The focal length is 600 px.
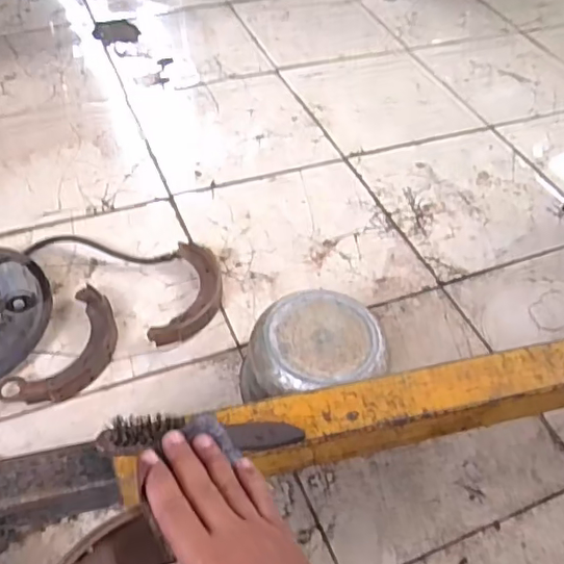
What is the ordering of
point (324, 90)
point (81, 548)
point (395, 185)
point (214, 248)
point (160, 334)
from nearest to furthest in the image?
1. point (81, 548)
2. point (160, 334)
3. point (214, 248)
4. point (395, 185)
5. point (324, 90)

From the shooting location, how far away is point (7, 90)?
147.8cm

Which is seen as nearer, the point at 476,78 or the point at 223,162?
the point at 223,162

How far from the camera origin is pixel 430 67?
1.657 meters

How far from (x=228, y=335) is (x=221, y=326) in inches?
0.90

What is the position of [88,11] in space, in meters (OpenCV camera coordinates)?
(-0.573, -0.801, 1.791)

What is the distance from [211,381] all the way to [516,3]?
1698 mm

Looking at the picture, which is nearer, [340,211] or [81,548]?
[81,548]

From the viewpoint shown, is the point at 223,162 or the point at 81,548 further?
the point at 223,162

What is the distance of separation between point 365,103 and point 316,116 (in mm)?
147

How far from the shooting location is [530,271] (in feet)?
3.806

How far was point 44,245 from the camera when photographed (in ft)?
3.696

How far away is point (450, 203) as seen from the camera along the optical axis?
128.0 centimetres

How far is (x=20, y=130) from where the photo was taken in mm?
1375

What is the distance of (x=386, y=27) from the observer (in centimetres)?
176.5

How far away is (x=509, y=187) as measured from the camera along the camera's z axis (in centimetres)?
132.6

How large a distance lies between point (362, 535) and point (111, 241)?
2.283ft

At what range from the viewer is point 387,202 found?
4.186 feet

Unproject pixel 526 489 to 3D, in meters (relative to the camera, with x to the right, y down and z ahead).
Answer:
(0.355, 0.302, 0.864)

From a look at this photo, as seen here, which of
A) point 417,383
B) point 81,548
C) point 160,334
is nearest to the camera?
point 81,548

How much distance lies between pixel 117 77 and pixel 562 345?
4.080 feet

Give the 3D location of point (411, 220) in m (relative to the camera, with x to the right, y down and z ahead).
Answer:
(0.269, -0.129, 1.245)

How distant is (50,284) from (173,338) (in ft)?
0.841
